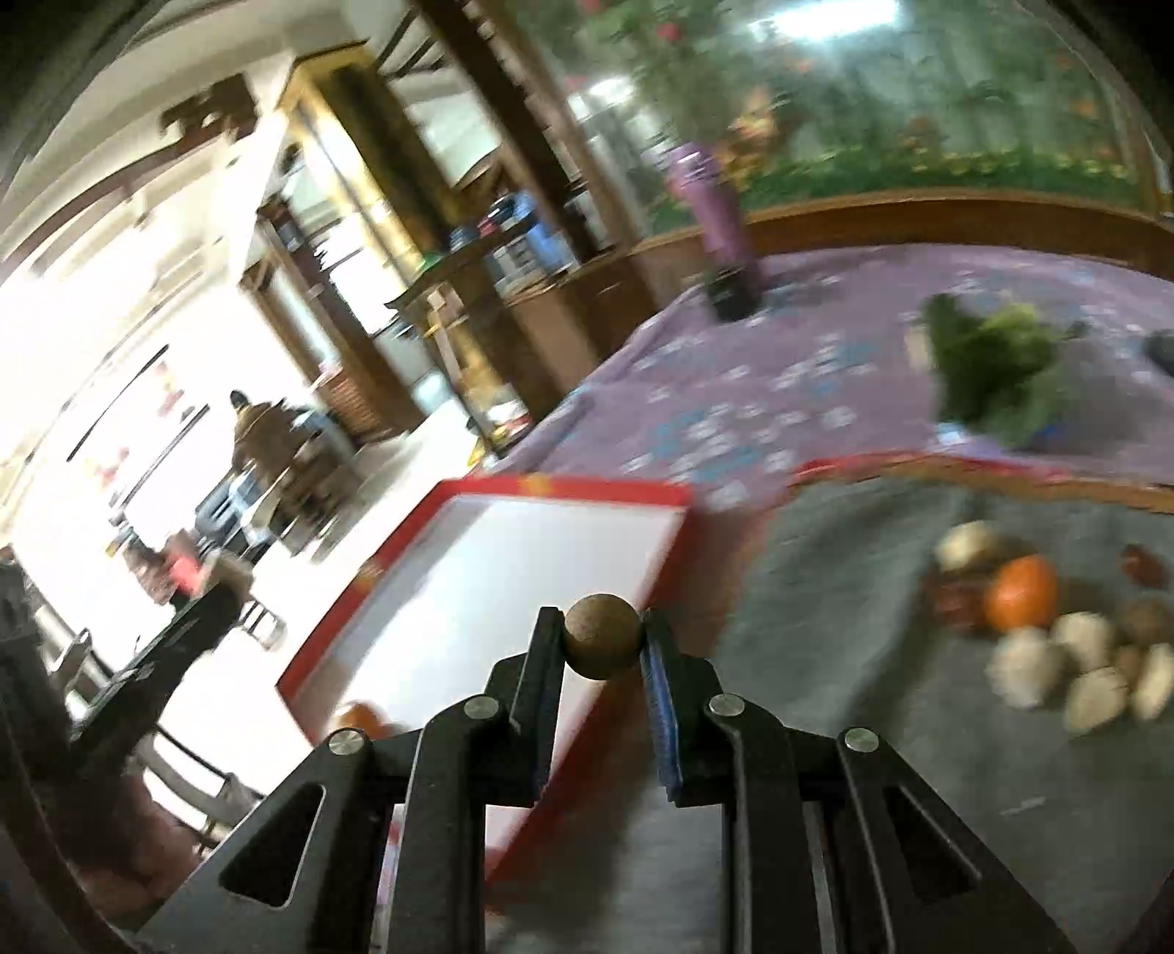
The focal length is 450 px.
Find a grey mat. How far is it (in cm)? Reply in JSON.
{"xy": [881, 661], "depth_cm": 15.6}
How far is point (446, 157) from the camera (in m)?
3.806
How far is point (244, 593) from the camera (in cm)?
14.6
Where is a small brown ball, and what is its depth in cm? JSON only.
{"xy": [604, 635], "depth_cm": 10.8}
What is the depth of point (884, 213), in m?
0.830
